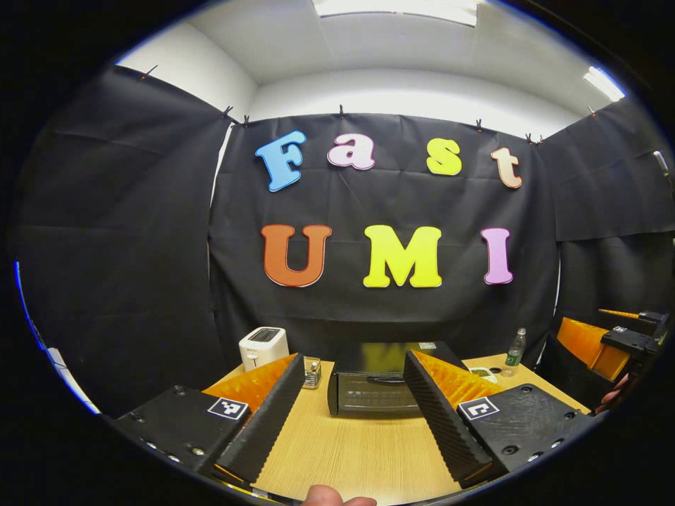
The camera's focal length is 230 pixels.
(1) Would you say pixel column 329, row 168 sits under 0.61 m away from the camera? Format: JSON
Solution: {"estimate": false}
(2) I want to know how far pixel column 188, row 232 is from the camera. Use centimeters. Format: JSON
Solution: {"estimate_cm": 75.8}
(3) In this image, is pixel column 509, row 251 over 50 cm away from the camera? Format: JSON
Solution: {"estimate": true}
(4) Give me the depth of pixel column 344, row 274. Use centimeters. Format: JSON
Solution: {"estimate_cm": 91.5}
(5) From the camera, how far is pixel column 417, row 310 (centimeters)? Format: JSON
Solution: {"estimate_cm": 85.8}
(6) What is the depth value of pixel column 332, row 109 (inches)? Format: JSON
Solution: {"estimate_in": 41.7}
